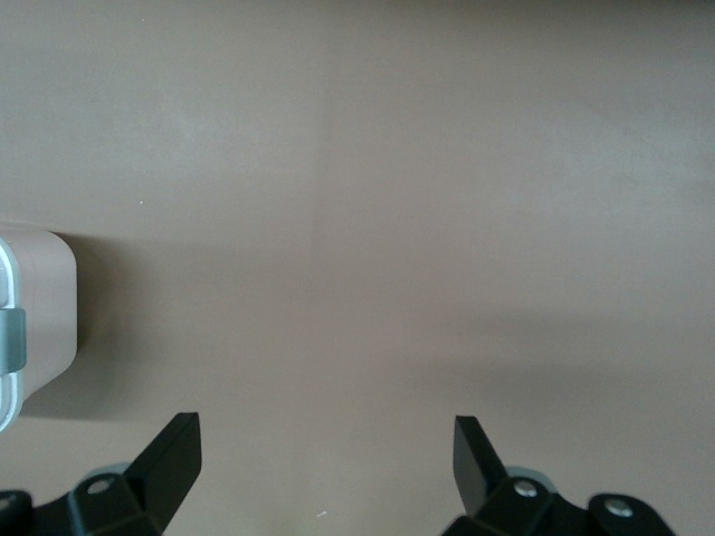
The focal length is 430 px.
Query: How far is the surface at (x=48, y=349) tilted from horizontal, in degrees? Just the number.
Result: 80
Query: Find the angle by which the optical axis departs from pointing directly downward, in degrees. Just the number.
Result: 8
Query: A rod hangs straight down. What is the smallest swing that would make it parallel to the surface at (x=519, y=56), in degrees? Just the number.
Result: 90
